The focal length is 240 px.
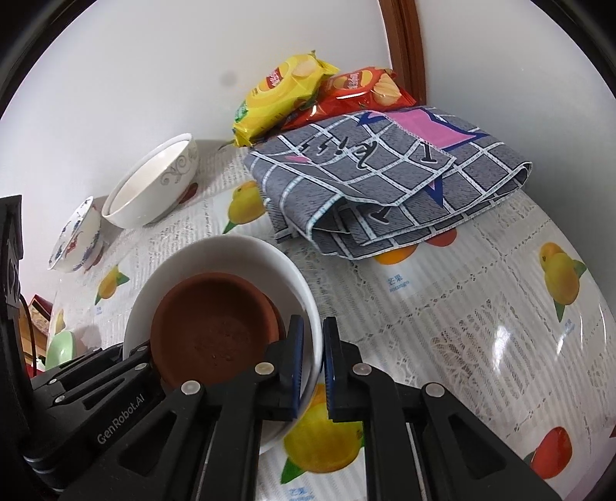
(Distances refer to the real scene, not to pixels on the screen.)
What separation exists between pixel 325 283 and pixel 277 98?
0.875 ft

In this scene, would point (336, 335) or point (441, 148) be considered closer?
point (336, 335)

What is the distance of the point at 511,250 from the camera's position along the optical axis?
15.8 centimetres

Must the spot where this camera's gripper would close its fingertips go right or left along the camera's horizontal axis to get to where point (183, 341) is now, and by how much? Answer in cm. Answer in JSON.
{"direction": "left", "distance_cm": 7.4}

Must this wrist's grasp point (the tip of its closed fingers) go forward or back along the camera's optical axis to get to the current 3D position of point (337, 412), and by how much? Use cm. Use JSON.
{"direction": "back", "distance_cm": 6.6}

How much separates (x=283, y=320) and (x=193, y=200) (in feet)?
0.892

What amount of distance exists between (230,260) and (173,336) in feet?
0.190

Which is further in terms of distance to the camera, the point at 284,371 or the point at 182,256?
the point at 182,256

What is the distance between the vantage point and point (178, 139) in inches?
13.19

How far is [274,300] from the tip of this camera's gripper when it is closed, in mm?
28

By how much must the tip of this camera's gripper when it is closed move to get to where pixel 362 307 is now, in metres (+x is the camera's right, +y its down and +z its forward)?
(0.035, -0.004, 0.041)

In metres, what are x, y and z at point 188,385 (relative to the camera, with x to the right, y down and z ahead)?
(-0.042, 0.041, 0.064)

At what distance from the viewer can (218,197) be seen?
0.277m

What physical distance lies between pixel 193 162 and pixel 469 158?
1.167ft

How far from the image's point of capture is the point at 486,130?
0.296m

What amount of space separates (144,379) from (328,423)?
4.46 inches

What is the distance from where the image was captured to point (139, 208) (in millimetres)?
253

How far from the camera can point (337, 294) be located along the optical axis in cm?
18.0

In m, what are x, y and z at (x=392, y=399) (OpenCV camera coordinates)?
(0.024, 0.041, 0.060)

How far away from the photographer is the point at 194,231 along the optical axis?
265 mm

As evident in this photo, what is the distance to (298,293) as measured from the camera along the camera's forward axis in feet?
0.387

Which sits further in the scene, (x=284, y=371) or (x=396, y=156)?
(x=396, y=156)

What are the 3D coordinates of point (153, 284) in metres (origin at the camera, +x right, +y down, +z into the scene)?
(-0.104, 0.014, 0.130)

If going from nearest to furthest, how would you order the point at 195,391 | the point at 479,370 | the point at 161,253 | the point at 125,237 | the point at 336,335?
the point at 195,391
the point at 336,335
the point at 479,370
the point at 161,253
the point at 125,237

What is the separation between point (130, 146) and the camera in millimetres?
324

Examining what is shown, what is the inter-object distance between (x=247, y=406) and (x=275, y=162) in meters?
0.192

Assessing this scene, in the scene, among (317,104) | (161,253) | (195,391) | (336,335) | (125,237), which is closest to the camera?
(195,391)
